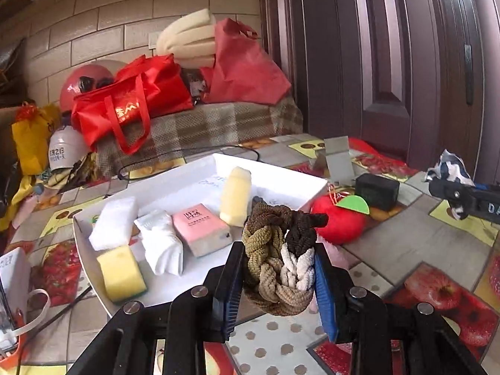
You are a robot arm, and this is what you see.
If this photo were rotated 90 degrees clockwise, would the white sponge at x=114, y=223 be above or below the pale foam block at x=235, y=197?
Above
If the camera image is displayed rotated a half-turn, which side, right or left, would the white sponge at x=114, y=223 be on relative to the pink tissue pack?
Right
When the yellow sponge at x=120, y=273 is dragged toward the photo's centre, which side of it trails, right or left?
Left
